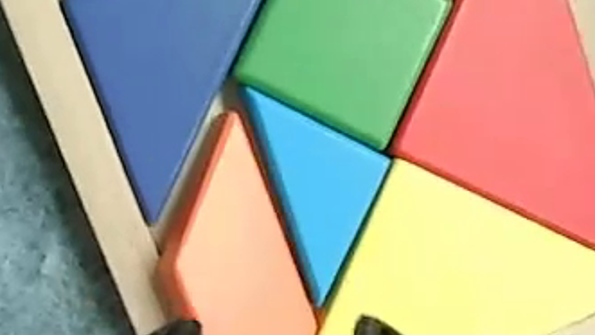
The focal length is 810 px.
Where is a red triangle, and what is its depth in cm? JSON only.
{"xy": [516, 101], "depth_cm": 17.5}
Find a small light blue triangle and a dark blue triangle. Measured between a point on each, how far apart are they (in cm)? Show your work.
Small light blue triangle: at (317, 182), depth ≈ 16.6 cm
Dark blue triangle: at (168, 45), depth ≈ 16.0 cm
Difference across the image ≈ 4.0 cm
Depth difference = 16.6 - 16.0 = 0.6 cm
Total distance = √(difference across the image² + depth difference²) = √(4.0² + 0.6²) = 4.0 cm
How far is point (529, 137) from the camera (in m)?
0.176
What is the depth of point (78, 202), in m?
0.166
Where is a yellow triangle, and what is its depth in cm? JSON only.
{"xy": [462, 281], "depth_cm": 17.4}
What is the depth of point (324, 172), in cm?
16.6
